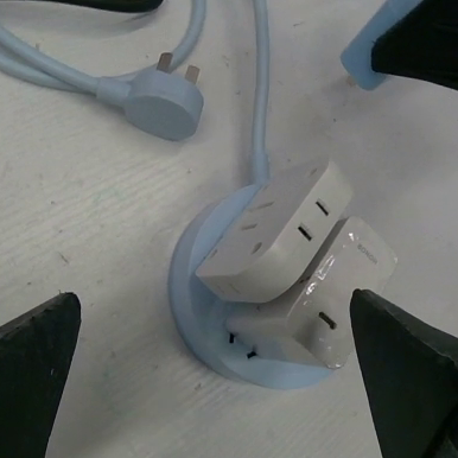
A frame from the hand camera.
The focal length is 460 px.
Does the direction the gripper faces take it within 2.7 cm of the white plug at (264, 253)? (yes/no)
yes
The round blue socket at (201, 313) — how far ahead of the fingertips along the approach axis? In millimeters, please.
roughly 29 mm
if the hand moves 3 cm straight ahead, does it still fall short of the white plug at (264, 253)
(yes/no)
no
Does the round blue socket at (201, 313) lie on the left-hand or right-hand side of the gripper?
left
